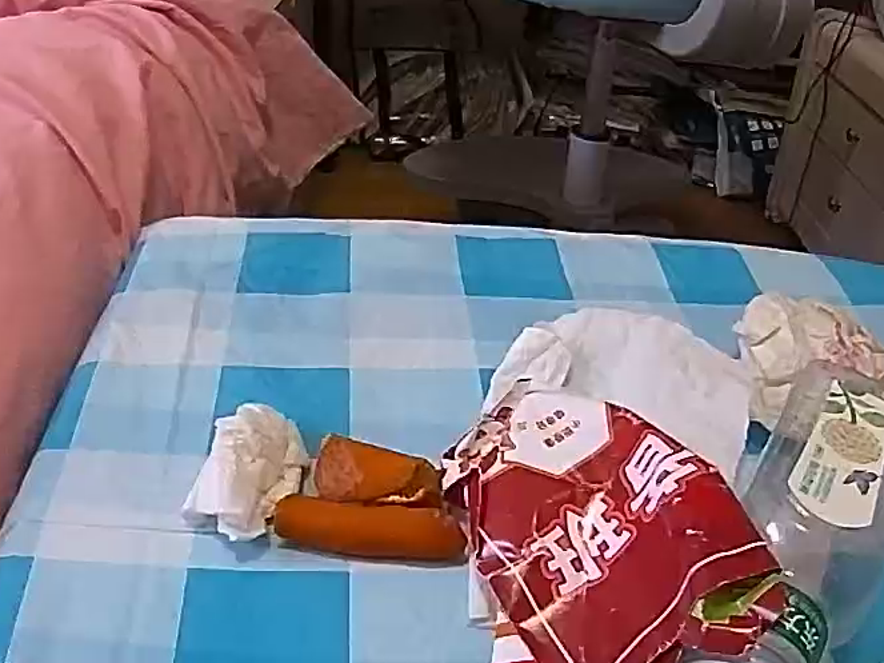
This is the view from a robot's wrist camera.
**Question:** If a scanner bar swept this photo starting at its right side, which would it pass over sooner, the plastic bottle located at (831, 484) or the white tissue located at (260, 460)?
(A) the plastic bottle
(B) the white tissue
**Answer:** A

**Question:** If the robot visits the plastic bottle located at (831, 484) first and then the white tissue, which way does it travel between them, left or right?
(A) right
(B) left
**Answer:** B

